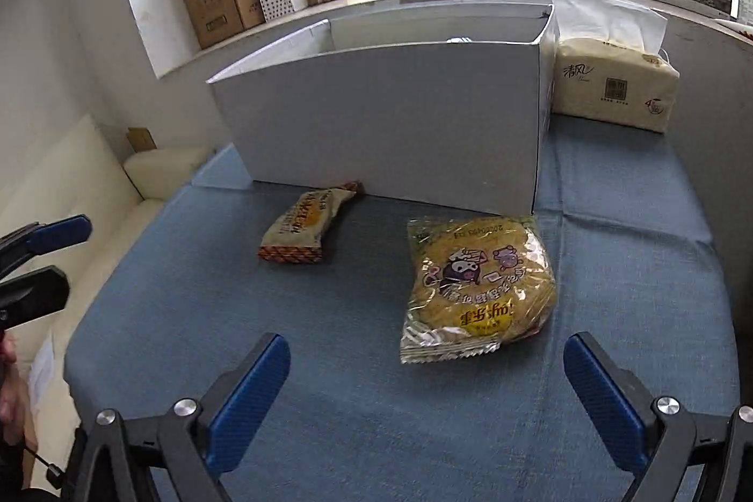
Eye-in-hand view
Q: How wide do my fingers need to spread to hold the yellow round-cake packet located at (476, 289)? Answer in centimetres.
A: about 7.7cm
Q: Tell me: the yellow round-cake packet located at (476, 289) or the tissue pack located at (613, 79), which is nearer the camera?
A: the yellow round-cake packet
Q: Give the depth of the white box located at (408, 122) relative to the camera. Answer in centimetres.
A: about 19.8cm
